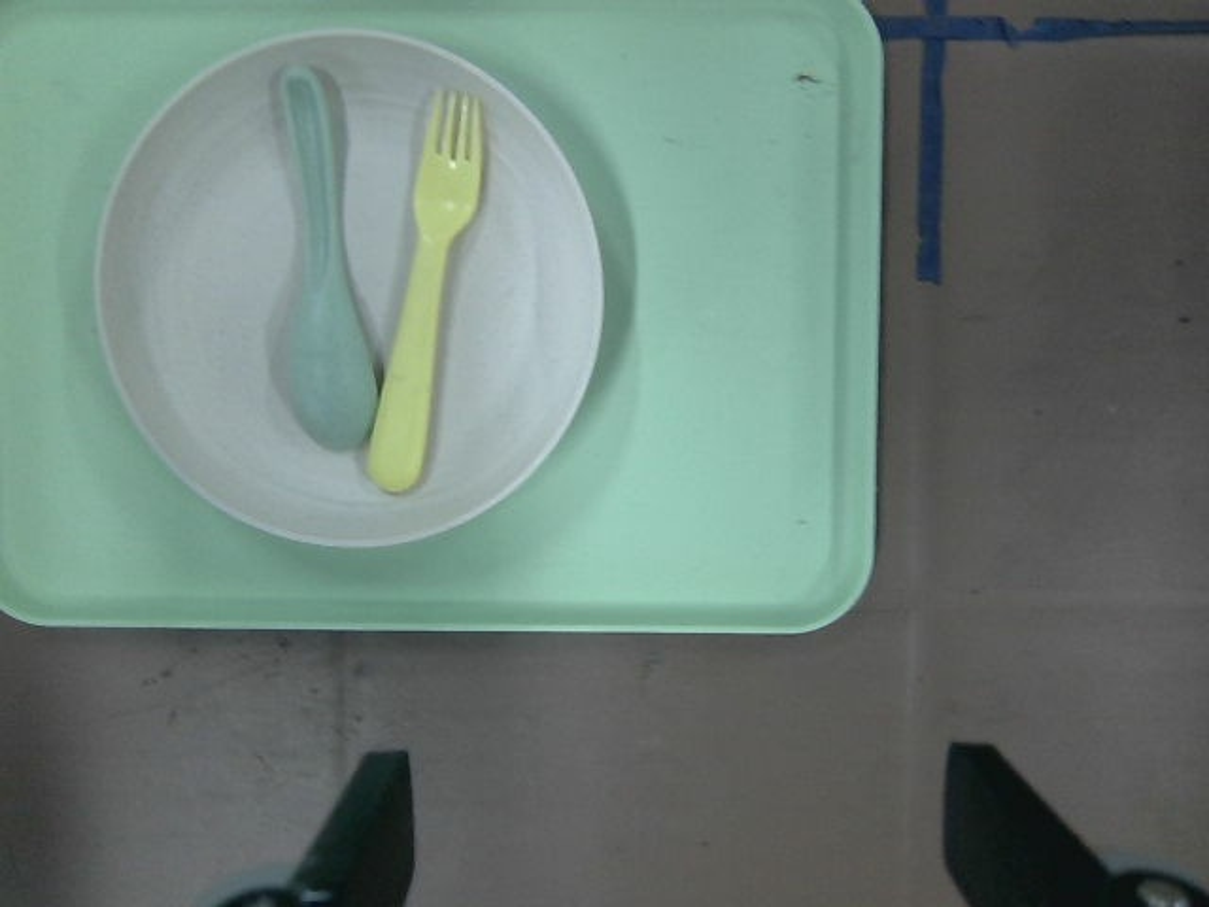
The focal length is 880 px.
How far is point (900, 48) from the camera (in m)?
0.367
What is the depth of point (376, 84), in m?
0.360
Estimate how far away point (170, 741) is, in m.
0.385
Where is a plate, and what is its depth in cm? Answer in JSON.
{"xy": [199, 250], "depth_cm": 36.7}
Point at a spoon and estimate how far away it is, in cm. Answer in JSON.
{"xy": [333, 386], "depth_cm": 36.8}
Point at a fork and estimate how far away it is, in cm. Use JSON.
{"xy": [442, 199], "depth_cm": 36.2}
